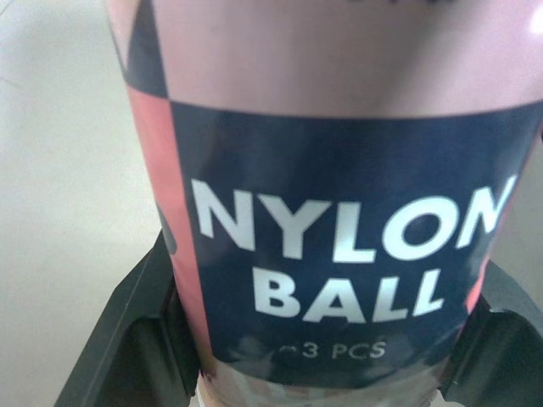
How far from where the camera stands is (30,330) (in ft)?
0.341

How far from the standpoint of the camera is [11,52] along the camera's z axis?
0.472ft

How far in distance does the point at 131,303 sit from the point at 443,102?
5.8 centimetres

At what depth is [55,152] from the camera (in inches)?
5.07

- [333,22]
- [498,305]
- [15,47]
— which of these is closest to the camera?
[333,22]

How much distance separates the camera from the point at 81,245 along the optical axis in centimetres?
11.6

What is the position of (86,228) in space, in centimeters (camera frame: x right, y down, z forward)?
(-6.8, 1.0, 11.9)

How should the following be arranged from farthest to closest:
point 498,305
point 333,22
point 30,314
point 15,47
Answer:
1. point 15,47
2. point 30,314
3. point 498,305
4. point 333,22

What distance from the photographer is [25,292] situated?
10.8 centimetres

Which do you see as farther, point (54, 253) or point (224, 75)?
point (54, 253)

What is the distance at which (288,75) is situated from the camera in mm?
39

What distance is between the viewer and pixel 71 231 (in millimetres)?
118

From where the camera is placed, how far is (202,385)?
0.242ft

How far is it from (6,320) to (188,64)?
112mm

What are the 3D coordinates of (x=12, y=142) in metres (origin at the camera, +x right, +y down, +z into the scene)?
(-0.103, -0.024, 0.129)

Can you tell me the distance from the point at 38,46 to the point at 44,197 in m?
0.075

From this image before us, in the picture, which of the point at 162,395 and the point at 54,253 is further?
the point at 54,253

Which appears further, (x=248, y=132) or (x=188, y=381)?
(x=188, y=381)

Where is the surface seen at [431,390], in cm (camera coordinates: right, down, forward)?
(3.1, 3.7, 6.4)

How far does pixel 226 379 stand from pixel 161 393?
0.041 feet

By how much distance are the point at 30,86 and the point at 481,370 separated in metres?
0.181

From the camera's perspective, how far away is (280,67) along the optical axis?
3.8cm

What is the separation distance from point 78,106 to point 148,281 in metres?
0.110
